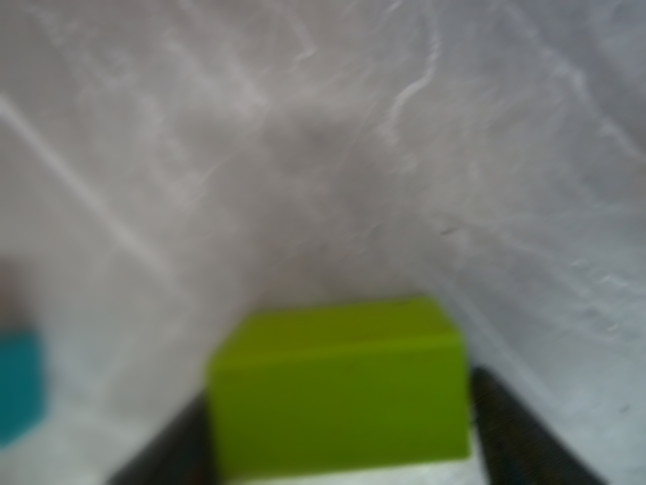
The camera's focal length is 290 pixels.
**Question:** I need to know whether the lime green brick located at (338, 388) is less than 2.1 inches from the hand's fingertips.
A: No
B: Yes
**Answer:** B

